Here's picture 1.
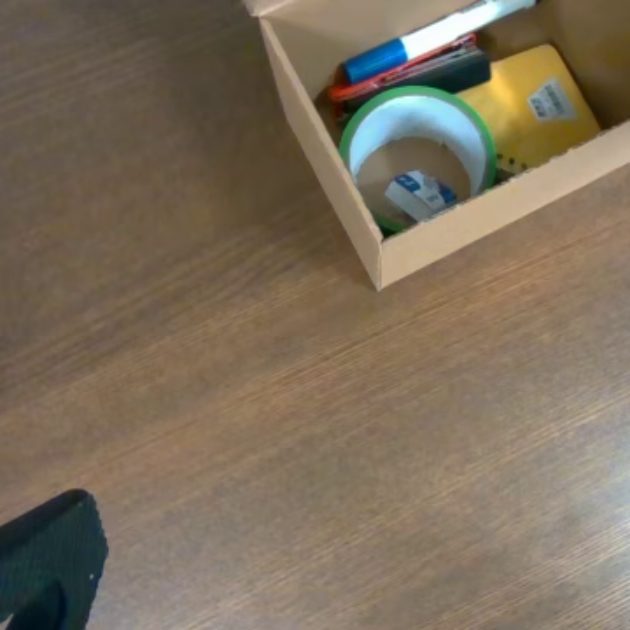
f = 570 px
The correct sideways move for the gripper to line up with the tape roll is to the right.
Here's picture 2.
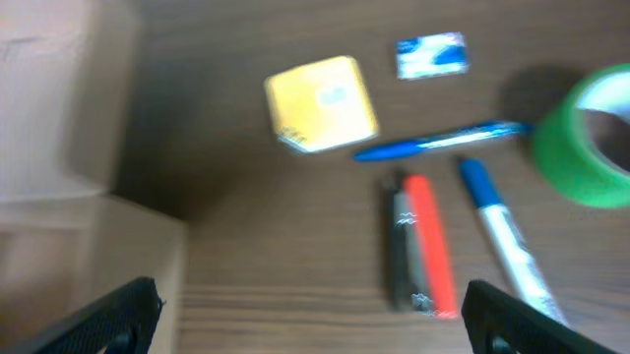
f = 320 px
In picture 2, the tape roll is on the right.
